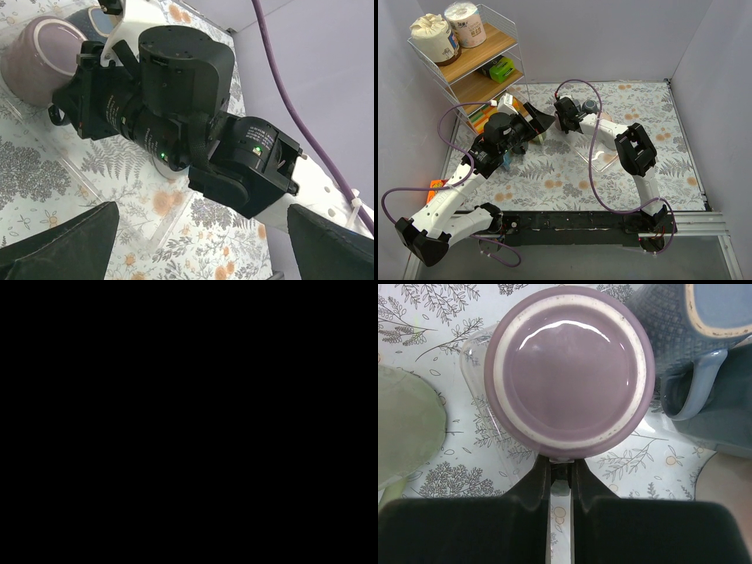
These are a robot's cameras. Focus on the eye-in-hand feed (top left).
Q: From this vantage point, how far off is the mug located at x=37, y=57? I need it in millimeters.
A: Around 315 millimeters.
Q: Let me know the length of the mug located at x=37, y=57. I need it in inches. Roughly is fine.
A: Around 4 inches.
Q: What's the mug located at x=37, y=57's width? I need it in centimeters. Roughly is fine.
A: Around 7 centimeters.
